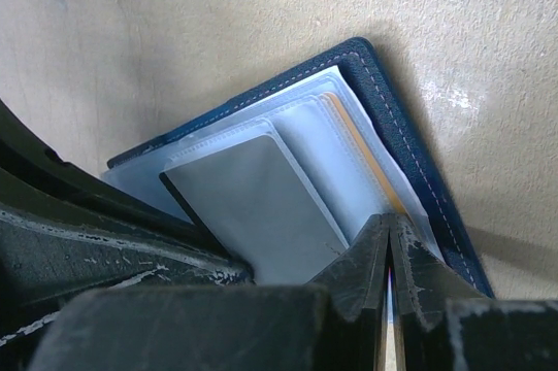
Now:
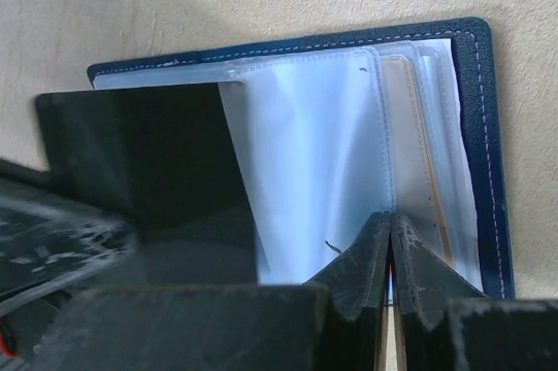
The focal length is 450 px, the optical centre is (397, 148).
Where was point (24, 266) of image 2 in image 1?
moved
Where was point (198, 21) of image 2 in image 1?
[181, 78]
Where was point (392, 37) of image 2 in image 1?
[313, 69]
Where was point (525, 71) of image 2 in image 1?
[426, 82]
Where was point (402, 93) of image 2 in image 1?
[329, 117]
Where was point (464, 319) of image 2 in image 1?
on the gripper
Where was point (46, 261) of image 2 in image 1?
moved
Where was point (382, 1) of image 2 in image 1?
[301, 39]
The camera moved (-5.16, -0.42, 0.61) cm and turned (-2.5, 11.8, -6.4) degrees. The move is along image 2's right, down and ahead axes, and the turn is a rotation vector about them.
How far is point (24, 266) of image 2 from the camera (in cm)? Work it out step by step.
In image 1: it moved, so can't triangulate
Depth ≈ 11.4 cm
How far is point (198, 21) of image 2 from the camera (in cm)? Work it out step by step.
In image 1: (181, 78)
Lens distortion: small
Without the rotation = (181, 78) rotated by (2.5, -11.8, 6.4) degrees = (62, 14)
Parallax in x = 62 - 198 = -136 px
Pixels from centre = 62 - 397 = -335 px
Depth = (focal length * move right - pixels from centre * move ahead) / parallax = (450 * (-5.16) - (-335) * 0.61) / (-136) = (-2322 - (-204.35)) / (-136) = -2117.65 / (-136) = 15.6 cm
